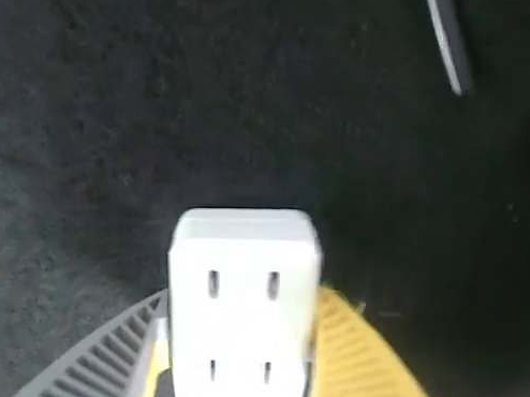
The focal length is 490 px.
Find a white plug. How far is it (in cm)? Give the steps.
Position in the image: (244, 266)
Endpoints: (172, 321), (311, 321)
Span in the image = 311 - 172 = 139 px
Physical span ≈ 3.0 cm
Depth = focal length × physical span / span in the image = 490 × 3.0 / 139 = 10.6 cm
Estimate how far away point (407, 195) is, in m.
0.11
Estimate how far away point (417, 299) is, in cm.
12.4
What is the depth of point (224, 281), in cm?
10.2
